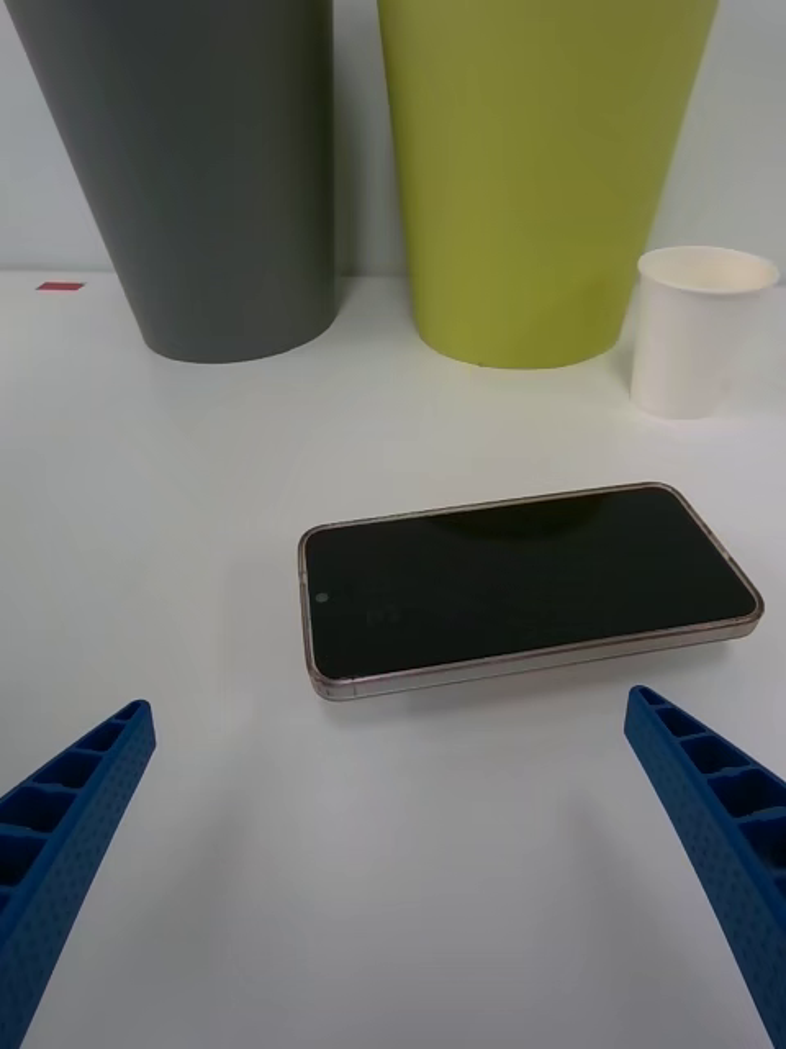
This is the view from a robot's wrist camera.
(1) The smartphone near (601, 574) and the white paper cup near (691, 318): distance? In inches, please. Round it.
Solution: 7 in or so.
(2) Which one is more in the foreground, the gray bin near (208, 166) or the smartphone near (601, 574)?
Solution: Should be the smartphone.
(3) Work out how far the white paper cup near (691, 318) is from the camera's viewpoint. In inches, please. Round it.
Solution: The camera is 13 in from the white paper cup near (691, 318).
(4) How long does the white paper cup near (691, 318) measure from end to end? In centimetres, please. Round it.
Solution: 10 cm, roughly.
